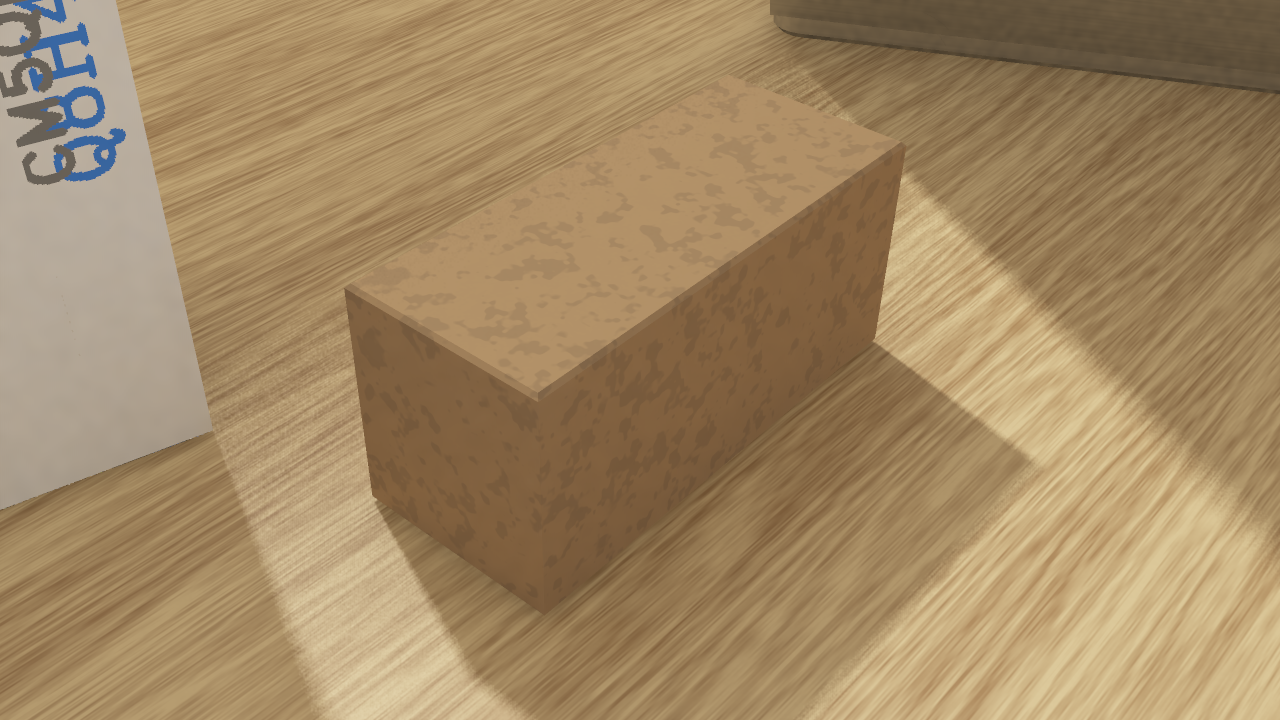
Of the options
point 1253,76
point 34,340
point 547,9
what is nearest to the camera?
point 34,340

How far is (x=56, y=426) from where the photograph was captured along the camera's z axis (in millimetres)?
234

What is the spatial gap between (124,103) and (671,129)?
0.315ft

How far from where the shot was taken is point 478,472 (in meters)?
0.213

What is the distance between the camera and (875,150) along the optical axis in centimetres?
25.0

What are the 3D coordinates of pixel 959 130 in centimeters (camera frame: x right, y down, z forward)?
(8.3, -6.0, 35.4)

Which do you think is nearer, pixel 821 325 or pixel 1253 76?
pixel 821 325

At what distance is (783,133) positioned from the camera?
25.4 cm

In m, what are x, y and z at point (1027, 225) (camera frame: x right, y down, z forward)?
(0.090, -0.031, 0.318)

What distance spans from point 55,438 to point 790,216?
5.20 inches

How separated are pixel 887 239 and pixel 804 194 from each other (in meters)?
0.034

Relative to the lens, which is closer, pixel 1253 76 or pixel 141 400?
pixel 141 400

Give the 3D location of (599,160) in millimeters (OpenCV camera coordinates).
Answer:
(-7, -36, 245)

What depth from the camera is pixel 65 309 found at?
8.80 inches

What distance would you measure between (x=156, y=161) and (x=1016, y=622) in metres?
0.229

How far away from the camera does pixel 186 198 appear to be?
319 mm

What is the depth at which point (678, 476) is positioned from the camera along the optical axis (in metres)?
0.237

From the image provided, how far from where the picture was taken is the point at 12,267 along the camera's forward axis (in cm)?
21.4

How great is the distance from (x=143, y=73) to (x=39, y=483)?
166mm

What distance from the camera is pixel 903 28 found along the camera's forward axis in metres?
0.384

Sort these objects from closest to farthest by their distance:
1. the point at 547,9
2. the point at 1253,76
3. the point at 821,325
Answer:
the point at 821,325
the point at 1253,76
the point at 547,9

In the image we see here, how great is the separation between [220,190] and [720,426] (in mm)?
148

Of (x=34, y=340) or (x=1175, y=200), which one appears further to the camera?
(x=1175, y=200)
